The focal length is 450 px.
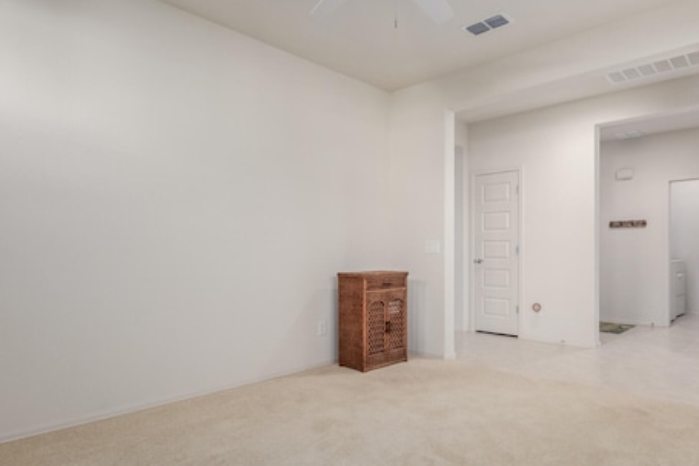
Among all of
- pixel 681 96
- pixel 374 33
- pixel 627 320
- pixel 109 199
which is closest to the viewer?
pixel 109 199

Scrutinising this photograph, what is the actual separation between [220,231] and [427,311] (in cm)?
214

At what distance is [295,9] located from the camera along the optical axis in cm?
332

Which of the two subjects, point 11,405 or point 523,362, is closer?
point 11,405

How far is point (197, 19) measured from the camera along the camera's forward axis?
349cm

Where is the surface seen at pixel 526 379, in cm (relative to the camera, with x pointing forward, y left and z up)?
(350, -145, -120)

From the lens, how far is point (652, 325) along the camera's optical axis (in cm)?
600

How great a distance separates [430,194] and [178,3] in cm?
258

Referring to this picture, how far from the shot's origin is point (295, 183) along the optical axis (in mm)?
4001

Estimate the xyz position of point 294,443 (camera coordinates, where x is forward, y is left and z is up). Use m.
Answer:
(2.38, 0.29, -1.14)

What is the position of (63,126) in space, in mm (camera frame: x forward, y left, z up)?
(2873, 1684, 619)

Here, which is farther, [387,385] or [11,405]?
[387,385]

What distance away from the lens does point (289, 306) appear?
12.7 feet

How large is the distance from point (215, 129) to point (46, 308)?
163 centimetres

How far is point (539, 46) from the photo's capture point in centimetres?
369

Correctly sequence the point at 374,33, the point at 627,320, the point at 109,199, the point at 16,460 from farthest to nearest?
the point at 627,320 > the point at 374,33 > the point at 109,199 > the point at 16,460

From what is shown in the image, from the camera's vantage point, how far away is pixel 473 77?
13.6 ft

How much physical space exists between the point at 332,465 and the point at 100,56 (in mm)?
2815

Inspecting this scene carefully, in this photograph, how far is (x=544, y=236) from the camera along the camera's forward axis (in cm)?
519

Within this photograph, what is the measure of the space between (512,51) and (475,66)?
395 millimetres

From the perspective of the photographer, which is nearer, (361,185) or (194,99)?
(194,99)

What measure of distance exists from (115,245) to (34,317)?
59cm

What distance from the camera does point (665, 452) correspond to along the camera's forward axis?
6.90 ft
